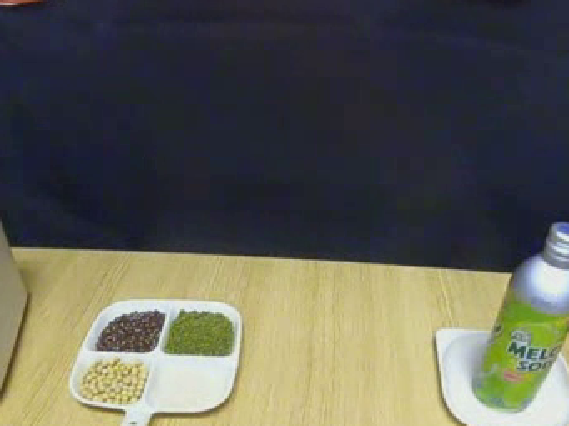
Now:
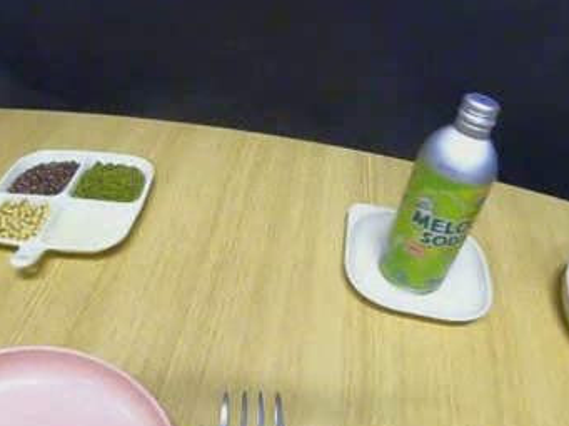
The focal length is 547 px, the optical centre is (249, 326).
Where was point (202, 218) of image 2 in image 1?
[296, 360]
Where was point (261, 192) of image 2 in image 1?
[347, 325]
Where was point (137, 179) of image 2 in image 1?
[227, 328]
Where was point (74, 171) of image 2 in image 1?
[160, 322]
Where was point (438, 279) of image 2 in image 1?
[530, 397]
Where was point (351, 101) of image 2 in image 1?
[409, 212]
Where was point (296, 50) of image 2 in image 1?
[350, 168]
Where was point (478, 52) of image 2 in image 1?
[529, 151]
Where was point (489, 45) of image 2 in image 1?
[539, 142]
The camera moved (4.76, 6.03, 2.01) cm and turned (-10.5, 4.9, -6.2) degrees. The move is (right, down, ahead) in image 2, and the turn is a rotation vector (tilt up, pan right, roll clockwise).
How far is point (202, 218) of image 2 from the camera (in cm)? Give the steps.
In image 1: (296, 360)
Lens distortion: too large to triangulate
Depth by eye ≈ 50.6 cm
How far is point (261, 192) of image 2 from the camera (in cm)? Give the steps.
In image 1: (347, 325)
Lens distortion: too large to triangulate
Depth by eye ≈ 54.3 cm
